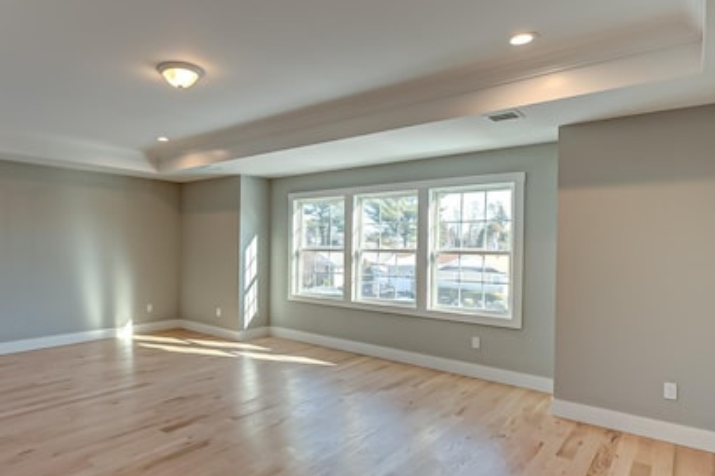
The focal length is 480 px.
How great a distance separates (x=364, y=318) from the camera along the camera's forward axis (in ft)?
20.1

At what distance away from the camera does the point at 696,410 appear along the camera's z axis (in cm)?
365

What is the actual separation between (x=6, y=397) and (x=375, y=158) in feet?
14.4

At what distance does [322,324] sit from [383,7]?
466 centimetres

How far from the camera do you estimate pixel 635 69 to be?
3.16 meters

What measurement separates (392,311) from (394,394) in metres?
1.45

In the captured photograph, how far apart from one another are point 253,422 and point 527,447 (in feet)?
6.54

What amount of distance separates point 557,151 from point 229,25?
312 centimetres

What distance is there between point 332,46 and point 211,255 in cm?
474

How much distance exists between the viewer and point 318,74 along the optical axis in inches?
138

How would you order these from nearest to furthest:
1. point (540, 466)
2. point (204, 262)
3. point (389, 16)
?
1. point (389, 16)
2. point (540, 466)
3. point (204, 262)

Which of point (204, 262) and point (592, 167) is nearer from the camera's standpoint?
point (592, 167)

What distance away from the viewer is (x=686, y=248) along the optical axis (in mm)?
3725

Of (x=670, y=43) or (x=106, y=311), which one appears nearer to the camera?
(x=670, y=43)

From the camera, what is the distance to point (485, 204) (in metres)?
5.32

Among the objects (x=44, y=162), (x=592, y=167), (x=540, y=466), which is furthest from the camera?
(x=44, y=162)

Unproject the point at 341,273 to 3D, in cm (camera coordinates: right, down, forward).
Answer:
(-26, 48, 649)

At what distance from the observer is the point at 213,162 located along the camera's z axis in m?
5.57

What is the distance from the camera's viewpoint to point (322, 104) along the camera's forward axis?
424 cm

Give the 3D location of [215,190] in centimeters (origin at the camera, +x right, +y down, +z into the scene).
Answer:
(-218, -71, 699)

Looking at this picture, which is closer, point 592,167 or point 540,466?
point 540,466

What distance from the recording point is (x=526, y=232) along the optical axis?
16.4 ft

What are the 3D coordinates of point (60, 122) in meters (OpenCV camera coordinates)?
(-3.06, -1.19, 4.56)
